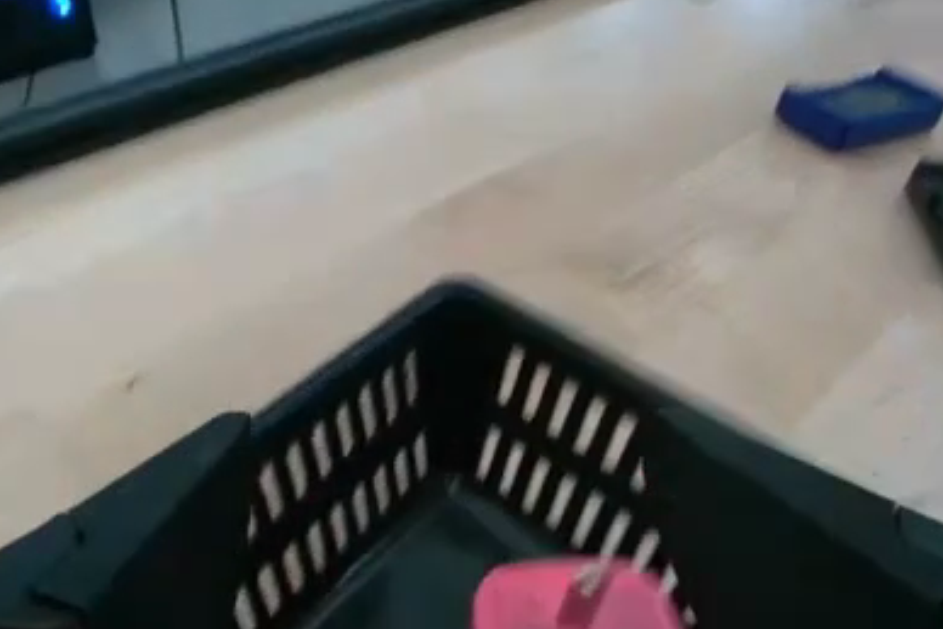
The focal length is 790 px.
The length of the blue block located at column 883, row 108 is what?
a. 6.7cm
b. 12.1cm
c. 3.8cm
a
